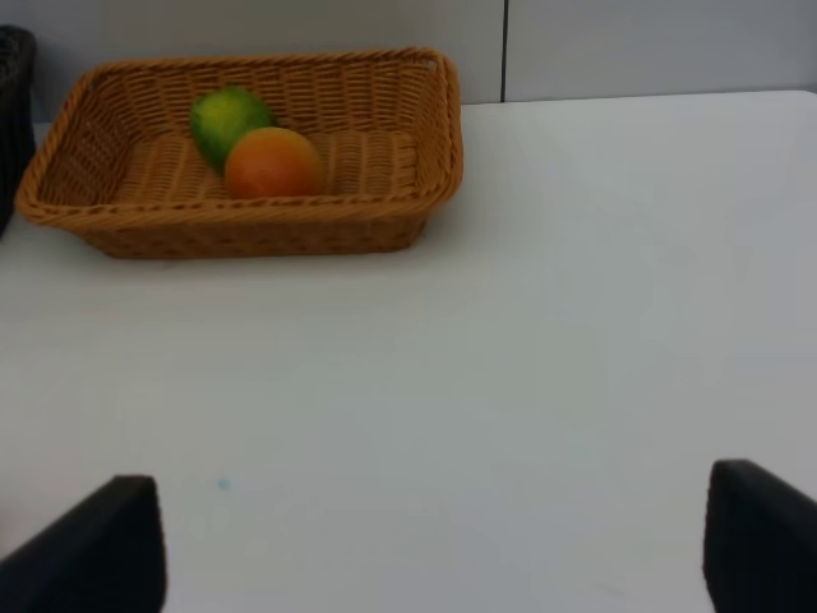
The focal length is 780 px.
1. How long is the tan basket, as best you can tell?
29.3 cm
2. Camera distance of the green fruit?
56.1 cm
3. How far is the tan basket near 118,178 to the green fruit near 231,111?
11.6 cm
